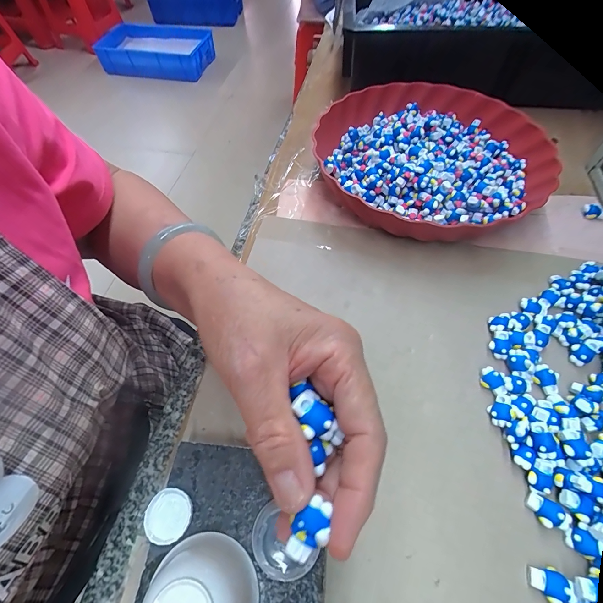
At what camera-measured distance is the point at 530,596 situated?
0.182 metres

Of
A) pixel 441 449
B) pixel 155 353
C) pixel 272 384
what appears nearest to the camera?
pixel 272 384

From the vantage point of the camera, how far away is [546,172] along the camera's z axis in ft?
1.095

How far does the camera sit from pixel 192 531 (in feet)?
0.607

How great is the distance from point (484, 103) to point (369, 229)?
0.840 ft

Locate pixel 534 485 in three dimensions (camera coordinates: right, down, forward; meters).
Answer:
(0.149, 0.117, 0.207)

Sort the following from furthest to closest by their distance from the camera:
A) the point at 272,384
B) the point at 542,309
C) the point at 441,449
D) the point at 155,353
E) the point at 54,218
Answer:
the point at 155,353 → the point at 542,309 → the point at 441,449 → the point at 54,218 → the point at 272,384

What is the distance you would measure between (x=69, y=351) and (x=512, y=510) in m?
0.280

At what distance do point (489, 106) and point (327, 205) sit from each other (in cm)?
26.2

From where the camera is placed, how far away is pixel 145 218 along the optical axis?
9.44 inches

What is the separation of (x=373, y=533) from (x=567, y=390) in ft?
0.588

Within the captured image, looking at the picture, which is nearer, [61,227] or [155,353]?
[61,227]

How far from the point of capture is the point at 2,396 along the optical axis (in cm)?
14.5

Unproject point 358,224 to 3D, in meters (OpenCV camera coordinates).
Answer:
(0.060, -0.081, 0.339)

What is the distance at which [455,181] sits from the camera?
0.323m

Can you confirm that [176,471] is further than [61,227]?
Yes

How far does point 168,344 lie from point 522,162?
1.428 ft

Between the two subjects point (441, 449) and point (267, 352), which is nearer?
point (267, 352)

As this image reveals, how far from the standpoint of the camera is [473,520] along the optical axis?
0.202 metres

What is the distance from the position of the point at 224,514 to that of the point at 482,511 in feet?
0.528

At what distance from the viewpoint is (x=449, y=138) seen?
0.350 m

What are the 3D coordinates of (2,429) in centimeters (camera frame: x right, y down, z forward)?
(-13.2, 5.6, 14.2)

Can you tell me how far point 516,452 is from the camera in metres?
0.217
